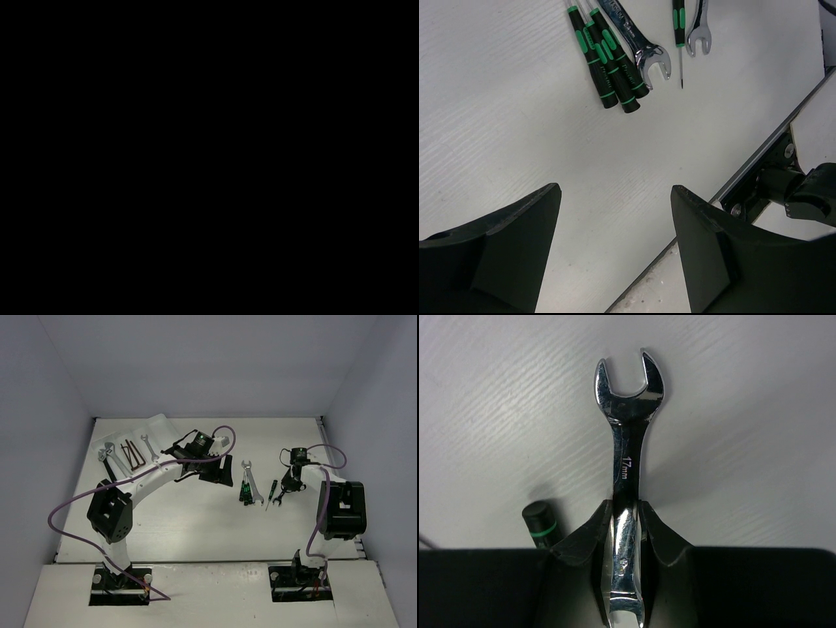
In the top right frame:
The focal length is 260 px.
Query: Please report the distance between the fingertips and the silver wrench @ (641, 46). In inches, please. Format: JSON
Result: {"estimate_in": 7}
